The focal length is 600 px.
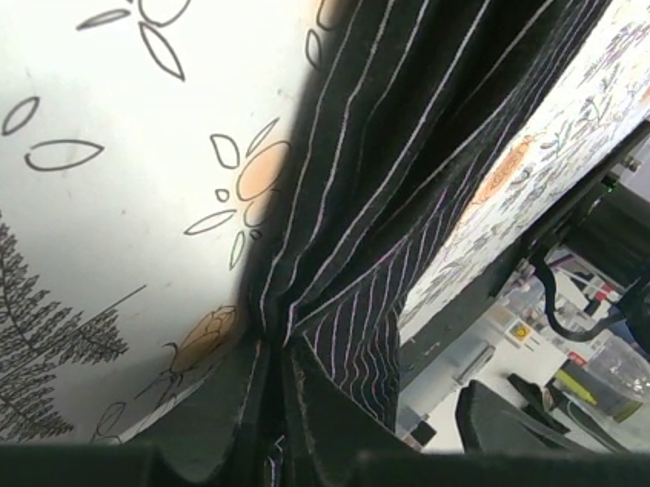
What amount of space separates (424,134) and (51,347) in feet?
0.259

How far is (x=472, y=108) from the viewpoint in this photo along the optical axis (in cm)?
12.7

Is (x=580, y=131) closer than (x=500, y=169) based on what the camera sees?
No

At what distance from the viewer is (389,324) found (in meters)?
0.195

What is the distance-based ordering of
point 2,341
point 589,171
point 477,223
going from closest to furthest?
1. point 2,341
2. point 477,223
3. point 589,171

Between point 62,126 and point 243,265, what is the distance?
59 mm

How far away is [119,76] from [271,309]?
7.2 centimetres

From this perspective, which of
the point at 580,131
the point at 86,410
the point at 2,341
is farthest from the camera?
the point at 580,131

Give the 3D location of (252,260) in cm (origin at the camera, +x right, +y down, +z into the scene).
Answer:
(-1.5, 0.3, 12.2)

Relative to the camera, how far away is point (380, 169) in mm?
120

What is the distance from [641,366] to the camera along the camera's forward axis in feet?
2.714

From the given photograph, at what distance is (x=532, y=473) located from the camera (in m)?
0.033

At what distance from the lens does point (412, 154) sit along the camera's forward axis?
0.399 ft

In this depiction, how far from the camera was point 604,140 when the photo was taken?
1.261 feet

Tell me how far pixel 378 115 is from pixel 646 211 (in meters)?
0.396

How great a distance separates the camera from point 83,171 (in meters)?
0.071

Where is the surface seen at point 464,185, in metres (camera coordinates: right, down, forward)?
(0.038, -0.016, 0.168)

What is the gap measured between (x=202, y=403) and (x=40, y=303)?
0.095 feet

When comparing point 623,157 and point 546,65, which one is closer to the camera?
point 546,65

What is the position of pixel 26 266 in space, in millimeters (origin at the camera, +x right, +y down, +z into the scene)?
(-38, 3, 74)

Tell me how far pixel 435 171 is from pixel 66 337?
0.083 m

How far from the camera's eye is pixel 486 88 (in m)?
0.126

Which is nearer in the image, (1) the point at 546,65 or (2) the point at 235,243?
(2) the point at 235,243
